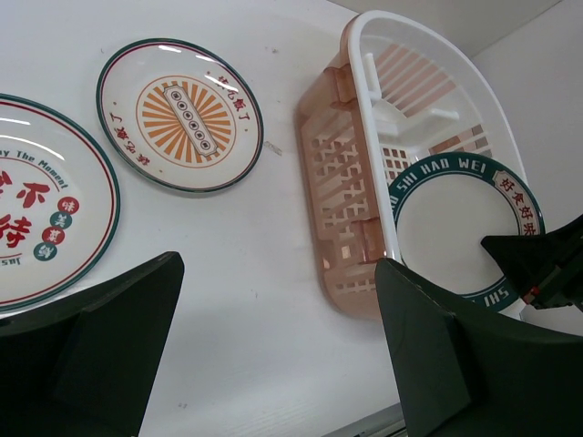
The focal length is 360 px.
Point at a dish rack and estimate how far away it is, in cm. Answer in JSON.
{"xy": [399, 97], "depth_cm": 60.7}
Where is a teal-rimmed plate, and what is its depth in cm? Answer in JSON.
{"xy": [452, 199], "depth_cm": 41.5}
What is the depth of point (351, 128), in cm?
40.6
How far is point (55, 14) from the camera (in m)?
0.391
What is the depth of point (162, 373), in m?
0.363
